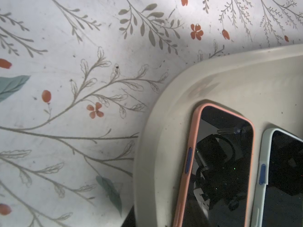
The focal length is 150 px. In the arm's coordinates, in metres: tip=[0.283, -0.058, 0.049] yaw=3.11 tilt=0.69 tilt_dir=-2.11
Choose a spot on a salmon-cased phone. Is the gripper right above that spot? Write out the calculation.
Salmon-cased phone: at (217, 174)
Going straight down, the gripper lands at: (147, 191)
Error right in the image ≈ 0.058 m
Error up in the image ≈ 0.012 m
Image right, in the arm's axes = (cos(yaw), sin(yaw)) = (cos(3.11), sin(3.11)) = (-1.000, 0.032)
Image up, in the arm's axes = (-sin(yaw), cos(yaw)) = (-0.032, -1.000)
Move = error right × image right + error up × image up = 0.058 × (-1.000, 0.032) + 0.012 × (-0.032, -1.000) = (-0.058, -0.010) m
Goal = tip + move = (0.283, -0.058) + (-0.058, -0.010) = (0.225, -0.068) m
Length of the move = √((-0.058)² + (-0.010)²) = 0.059 m
Lined up (within 0.02 m)? 0.059 ≥ 0.02, so no
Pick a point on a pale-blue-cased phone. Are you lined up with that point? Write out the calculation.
Pale-blue-cased phone: at (281, 194)
Going straight down, the gripper lands at: (147, 191)
Error right in the image ≈ 0.143 m
Error up in the image ≈ -0.013 m
Image right, in the arm's axes = (cos(yaw), sin(yaw)) = (cos(3.11), sin(3.11)) = (-1.000, 0.032)
Image up, in the arm's axes = (-sin(yaw), cos(yaw)) = (-0.032, -1.000)
Move = error right × image right + error up × image up = 0.143 × (-1.000, 0.032) + (-0.013) × (-0.032, -1.000) = (-0.143, 0.018) m
Goal = tip + move = (0.283, -0.058) + (-0.143, 0.018) = (0.140, -0.040) m
Length of the move = √((-0.143)² + 0.018²) = 0.144 m
Lined up (within 0.02 m)? 0.144 ≥ 0.02, so no
